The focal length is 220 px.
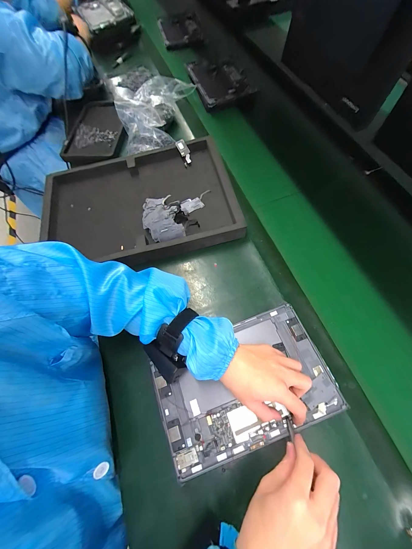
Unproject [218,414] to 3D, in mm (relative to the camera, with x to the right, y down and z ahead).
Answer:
(18, 206, 325)

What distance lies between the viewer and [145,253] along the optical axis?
43.7 cm

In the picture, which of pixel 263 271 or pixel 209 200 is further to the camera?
pixel 209 200

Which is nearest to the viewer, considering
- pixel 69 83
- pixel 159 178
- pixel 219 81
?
pixel 159 178

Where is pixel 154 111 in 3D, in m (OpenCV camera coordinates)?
(-0.131, -0.414, 0.562)

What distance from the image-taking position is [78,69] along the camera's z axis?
22.63 inches

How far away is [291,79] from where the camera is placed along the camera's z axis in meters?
0.637

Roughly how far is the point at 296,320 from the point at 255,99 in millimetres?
696

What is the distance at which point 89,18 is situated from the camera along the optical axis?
0.768 meters

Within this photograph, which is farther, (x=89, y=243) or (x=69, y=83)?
(x=69, y=83)

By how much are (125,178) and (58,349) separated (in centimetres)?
44.0

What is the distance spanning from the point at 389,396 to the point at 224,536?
1.055 feet

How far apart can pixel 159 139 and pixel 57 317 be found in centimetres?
50.5

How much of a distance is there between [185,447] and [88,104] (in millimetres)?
919

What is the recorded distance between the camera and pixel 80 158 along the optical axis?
0.579m

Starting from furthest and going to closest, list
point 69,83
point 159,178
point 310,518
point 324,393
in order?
point 69,83 → point 159,178 → point 324,393 → point 310,518

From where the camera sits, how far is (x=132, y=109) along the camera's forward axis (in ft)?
1.816

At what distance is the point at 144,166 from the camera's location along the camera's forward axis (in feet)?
1.814

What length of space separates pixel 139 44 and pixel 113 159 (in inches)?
22.85

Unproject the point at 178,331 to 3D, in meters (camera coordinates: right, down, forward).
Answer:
(-0.037, 0.077, 0.299)

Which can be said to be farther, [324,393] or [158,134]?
[158,134]

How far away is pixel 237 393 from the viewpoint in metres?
0.287

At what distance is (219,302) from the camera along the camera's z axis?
0.421m
